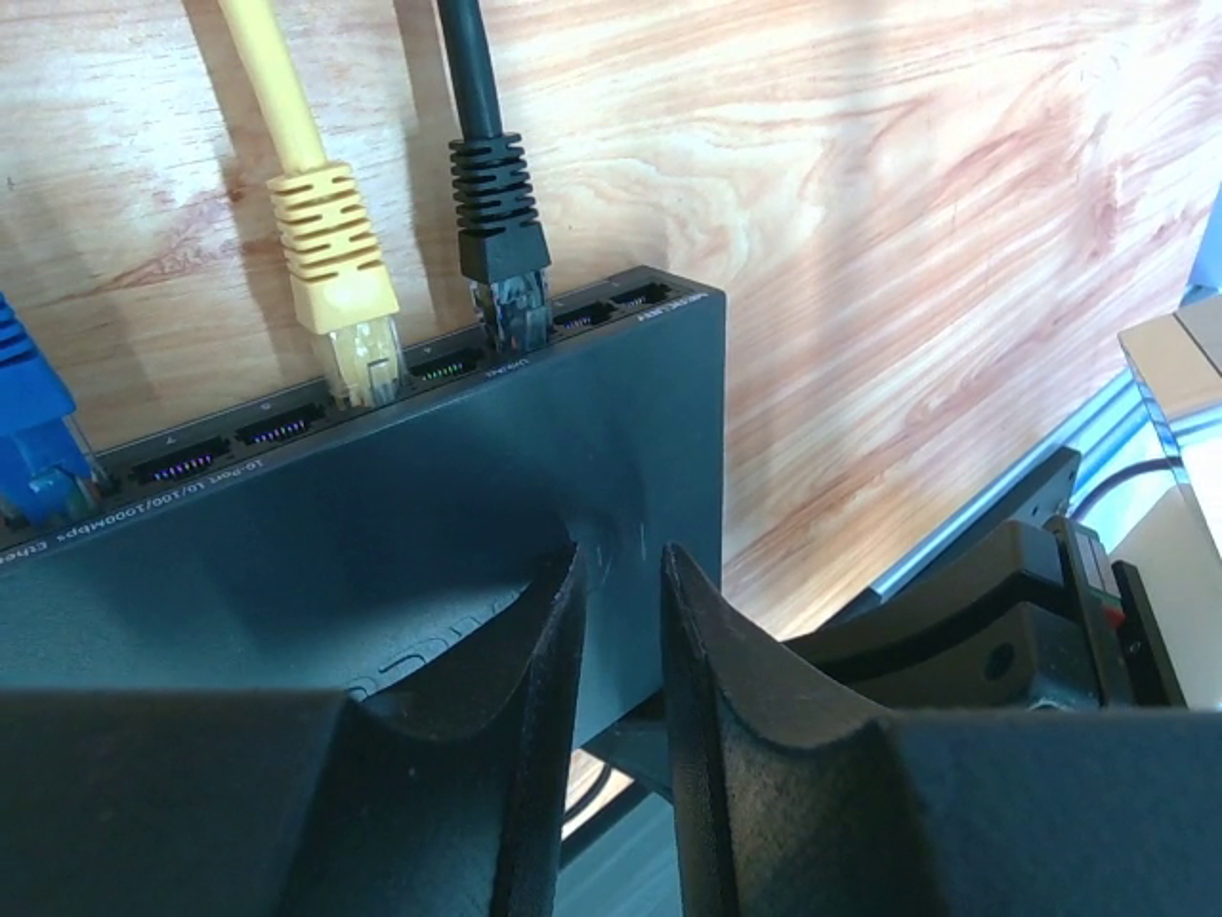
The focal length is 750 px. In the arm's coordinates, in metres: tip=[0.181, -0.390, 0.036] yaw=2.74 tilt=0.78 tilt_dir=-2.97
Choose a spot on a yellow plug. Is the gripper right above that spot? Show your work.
Yellow plug: at (346, 300)
Going straight down, the gripper lands at: (600, 553)
Gap right in the image ≈ -0.042 m
Gap up in the image ≈ 0.057 m
Image right, in the arm's axes = (cos(yaw), sin(yaw)) = (cos(2.74), sin(2.74)) = (-0.920, 0.391)
Image up, in the arm's axes = (-sin(yaw), cos(yaw)) = (-0.391, -0.920)
Move = gap right · image right + gap up · image up = -0.042 · (-0.920, 0.391) + 0.057 · (-0.391, -0.920) = (0.016, -0.069) m
Goal = tip + move = (0.181, -0.390) + (0.016, -0.069) = (0.197, -0.459) m
Distance to move = √(0.016² + (-0.069)²) = 0.071 m
Lined up (within 0.02 m)? 0.071 ≥ 0.02, so no
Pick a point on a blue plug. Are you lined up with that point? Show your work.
Blue plug: at (44, 463)
Going straight down, the gripper lands at: (600, 553)
Gap right in the image ≈ -0.082 m
Gap up in the image ≈ 0.045 m
Image right, in the arm's axes = (cos(yaw), sin(yaw)) = (cos(2.74), sin(2.74)) = (-0.920, 0.391)
Image up, in the arm's axes = (-sin(yaw), cos(yaw)) = (-0.391, -0.920)
Move = gap right · image right + gap up · image up = -0.082 · (-0.920, 0.391) + 0.045 · (-0.391, -0.920) = (0.058, -0.073) m
Goal = tip + move = (0.181, -0.390) + (0.058, -0.073) = (0.239, -0.463) m
Distance to move = √(0.058² + (-0.073)²) = 0.093 m
Lined up (within 0.02 m)? 0.093 ≥ 0.02, so no
